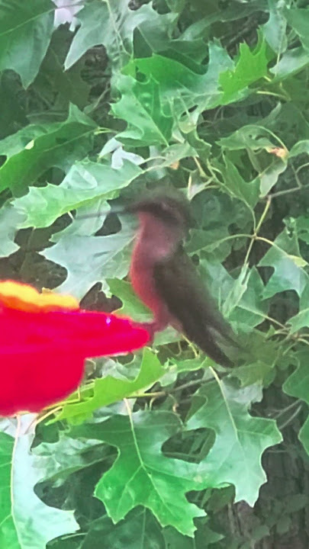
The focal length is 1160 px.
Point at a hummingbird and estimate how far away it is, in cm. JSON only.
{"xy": [174, 274], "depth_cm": 39.7}
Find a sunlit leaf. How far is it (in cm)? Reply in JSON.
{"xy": [233, 438], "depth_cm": 55.9}
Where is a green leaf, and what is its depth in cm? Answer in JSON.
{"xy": [145, 469], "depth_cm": 53.9}
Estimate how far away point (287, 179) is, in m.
0.665
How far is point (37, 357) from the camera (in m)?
0.370
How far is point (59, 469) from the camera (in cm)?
58.3
